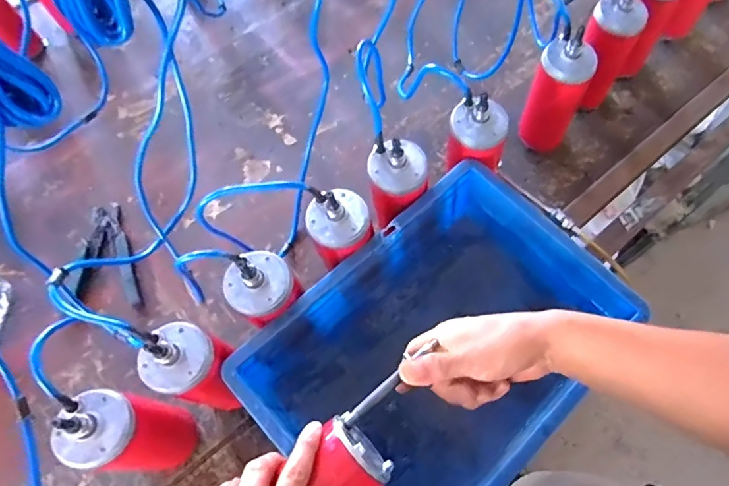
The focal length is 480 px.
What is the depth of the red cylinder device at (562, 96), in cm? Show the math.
Edge pixels: (584, 28), (529, 149)
Real size ≈ 20.2 cm
Size in the image = sqrt((584 - 529)^2 + (149 - 28)^2) = 133 px
Distance from the camera = focal length * real size / size in the image = 480 * 20.2 / 133 = 72.9 cm
